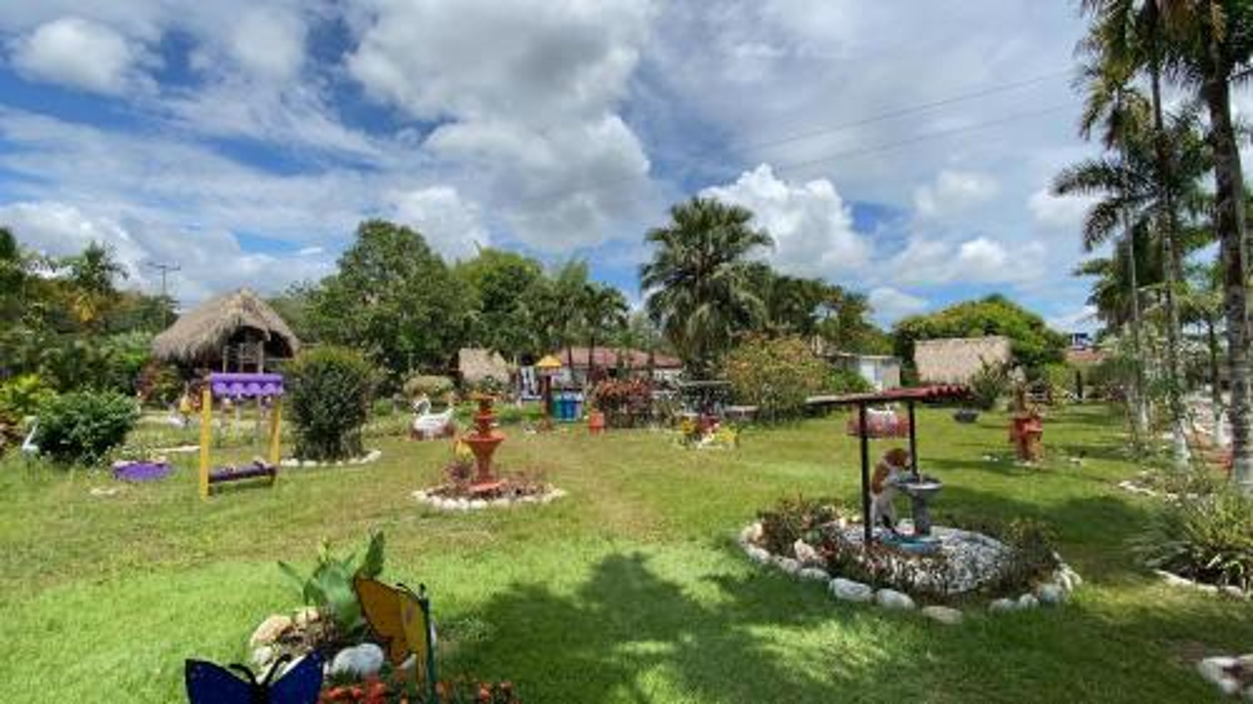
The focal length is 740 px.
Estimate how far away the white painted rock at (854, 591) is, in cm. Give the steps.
Edge pixels: (828, 586), (874, 596)
Actual size ≈ 41.8 cm
Apparent size = √((874 − 828)² + (596 − 586)²) = 47 px
Depth = focal length × actual size ÷ apparent size = 740 × 41.8 ÷ 47 = 658.1 cm
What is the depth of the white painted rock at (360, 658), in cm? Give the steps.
Edge pixels: (330, 663), (385, 662)
Actual size ≈ 36.3 cm
Apparent size = √((385 − 330)² + (663 − 662)²) = 55 px
Depth = focal length × actual size ÷ apparent size = 740 × 36.3 ÷ 55 = 488.4 cm
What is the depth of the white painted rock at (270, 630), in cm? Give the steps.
Edge pixels: (251, 648), (286, 614)
Actual size ≈ 36.2 cm
Apparent size = √((286 − 251)² + (648 − 614)²) = 49 px
Depth = focal length × actual size ÷ apparent size = 740 × 36.2 ÷ 49 = 546.7 cm
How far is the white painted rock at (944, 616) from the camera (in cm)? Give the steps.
Edge pixels: (920, 609), (963, 619)
Actual size ≈ 35.4 cm
Apparent size = √((963 − 920)² + (619 − 609)²) = 44 px
Depth = focal length × actual size ÷ apparent size = 740 × 35.4 ÷ 44 = 595.4 cm
